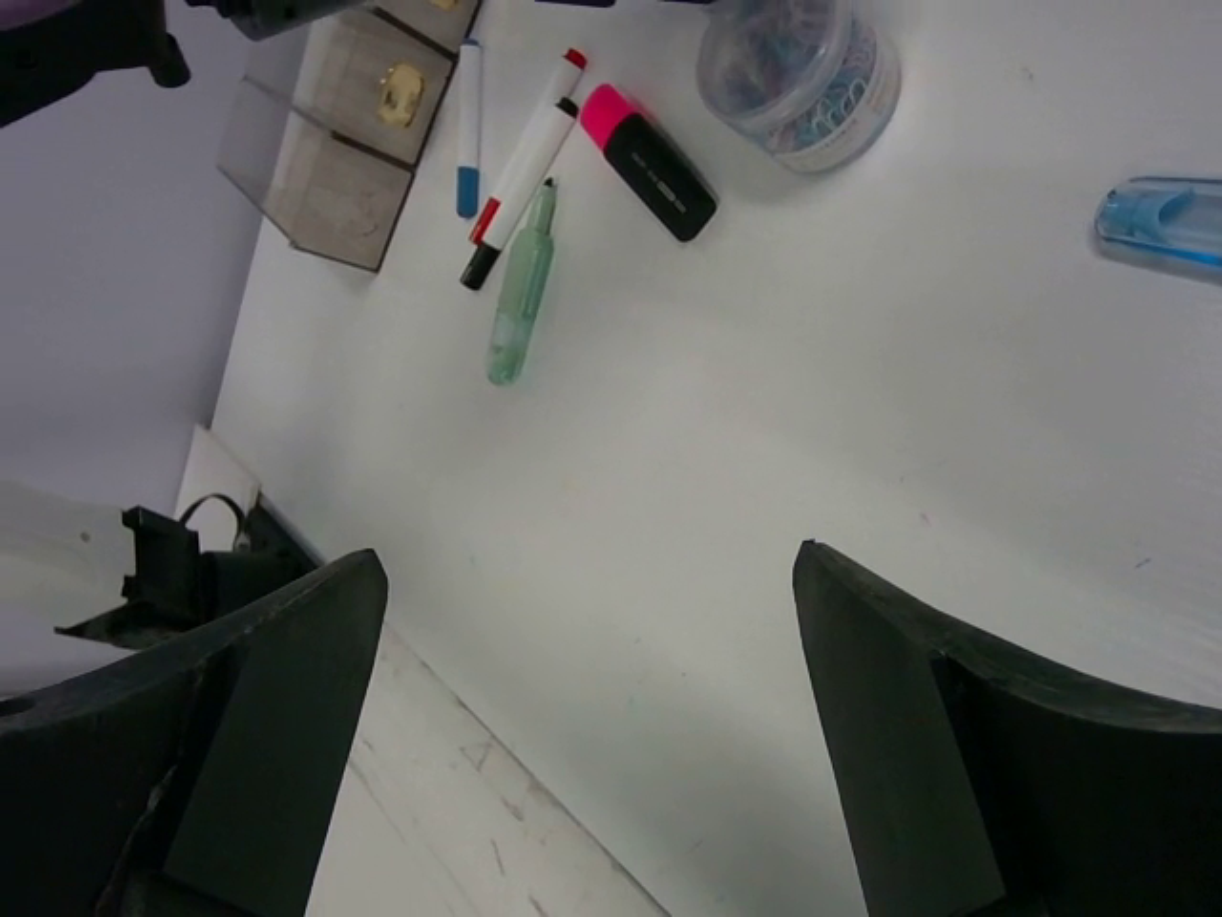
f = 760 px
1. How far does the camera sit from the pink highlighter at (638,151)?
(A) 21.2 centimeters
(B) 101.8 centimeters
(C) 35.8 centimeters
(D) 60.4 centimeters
(C) 35.8 centimeters
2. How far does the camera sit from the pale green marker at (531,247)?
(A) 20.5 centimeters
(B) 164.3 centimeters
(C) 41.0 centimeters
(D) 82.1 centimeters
(C) 41.0 centimeters
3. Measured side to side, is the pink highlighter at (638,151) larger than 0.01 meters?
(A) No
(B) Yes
(B) Yes
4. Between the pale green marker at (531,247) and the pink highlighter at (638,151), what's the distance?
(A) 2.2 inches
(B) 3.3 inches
(B) 3.3 inches
